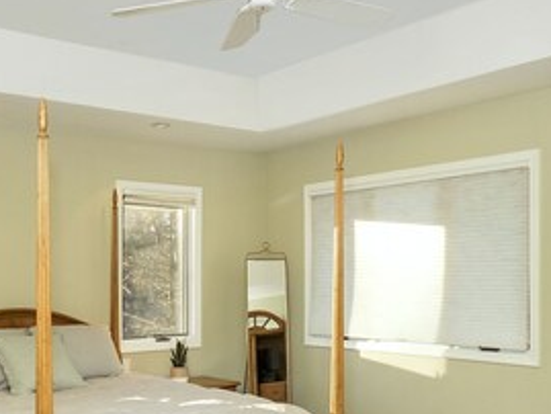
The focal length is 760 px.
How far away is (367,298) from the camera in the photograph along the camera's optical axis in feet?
18.3

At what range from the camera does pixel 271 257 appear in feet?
20.1

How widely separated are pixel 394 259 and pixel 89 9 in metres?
2.68

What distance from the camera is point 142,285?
5655mm

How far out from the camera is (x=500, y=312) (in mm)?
4753

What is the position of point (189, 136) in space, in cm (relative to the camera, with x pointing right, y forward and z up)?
(-64, 561, 51)

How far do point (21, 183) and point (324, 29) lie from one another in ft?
7.11

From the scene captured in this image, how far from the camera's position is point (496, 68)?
421cm

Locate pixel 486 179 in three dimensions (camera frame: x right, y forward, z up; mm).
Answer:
(1291, 4890, 158)

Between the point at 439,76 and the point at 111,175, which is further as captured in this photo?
the point at 111,175

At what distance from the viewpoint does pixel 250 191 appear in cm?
635

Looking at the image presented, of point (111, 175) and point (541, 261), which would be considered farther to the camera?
point (111, 175)

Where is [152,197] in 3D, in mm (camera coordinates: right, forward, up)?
(-937, 5729, 66)

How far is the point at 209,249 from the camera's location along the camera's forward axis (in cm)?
602

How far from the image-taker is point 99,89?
4738mm

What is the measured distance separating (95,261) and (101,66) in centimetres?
137

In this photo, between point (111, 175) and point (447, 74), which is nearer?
point (447, 74)

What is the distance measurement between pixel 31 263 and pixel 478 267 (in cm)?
289

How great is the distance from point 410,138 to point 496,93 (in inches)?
29.4

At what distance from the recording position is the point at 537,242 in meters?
4.59

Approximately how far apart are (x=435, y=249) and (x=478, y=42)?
1.45m
